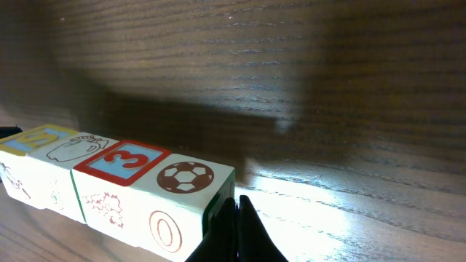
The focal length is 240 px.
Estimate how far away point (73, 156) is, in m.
0.105
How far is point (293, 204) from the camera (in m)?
0.113
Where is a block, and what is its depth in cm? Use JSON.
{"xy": [25, 184], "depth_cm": 11.5}
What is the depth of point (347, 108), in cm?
9.3
